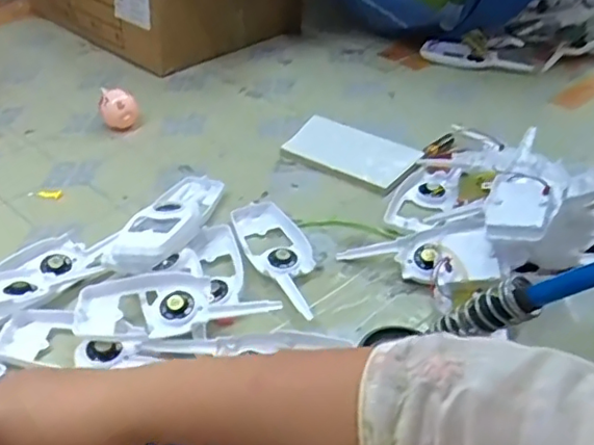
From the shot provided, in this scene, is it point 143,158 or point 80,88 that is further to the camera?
point 80,88

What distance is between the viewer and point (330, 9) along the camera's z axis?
43.66 inches

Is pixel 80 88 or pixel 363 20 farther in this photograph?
pixel 363 20

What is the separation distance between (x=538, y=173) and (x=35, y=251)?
47.5 cm

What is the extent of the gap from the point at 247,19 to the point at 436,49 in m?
0.312

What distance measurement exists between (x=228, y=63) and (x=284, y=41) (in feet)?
0.438

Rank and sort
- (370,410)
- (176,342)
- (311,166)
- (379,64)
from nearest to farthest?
(370,410)
(176,342)
(311,166)
(379,64)

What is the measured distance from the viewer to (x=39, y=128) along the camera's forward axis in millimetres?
822

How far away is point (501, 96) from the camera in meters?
0.974

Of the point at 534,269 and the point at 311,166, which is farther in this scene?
the point at 311,166

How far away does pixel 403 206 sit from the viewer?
0.693 metres

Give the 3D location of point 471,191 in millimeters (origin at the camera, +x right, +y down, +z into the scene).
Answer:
(181, -32, 670)

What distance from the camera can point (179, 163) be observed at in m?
0.763

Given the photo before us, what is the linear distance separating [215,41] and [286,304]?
0.588 metres

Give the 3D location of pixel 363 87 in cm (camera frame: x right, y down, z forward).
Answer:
(9.9, -20.1, 95.8)

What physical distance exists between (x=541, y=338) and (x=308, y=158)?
13.33 inches

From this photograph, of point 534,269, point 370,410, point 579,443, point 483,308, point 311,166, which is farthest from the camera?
point 311,166

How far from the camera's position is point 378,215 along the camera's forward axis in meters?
0.665

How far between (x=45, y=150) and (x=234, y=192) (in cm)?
25.7

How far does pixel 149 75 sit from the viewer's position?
3.064ft

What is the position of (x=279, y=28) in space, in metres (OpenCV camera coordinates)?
(-0.032, -0.341, 1.126)

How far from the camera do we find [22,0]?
1.202m

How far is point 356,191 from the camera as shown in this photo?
0.700 metres
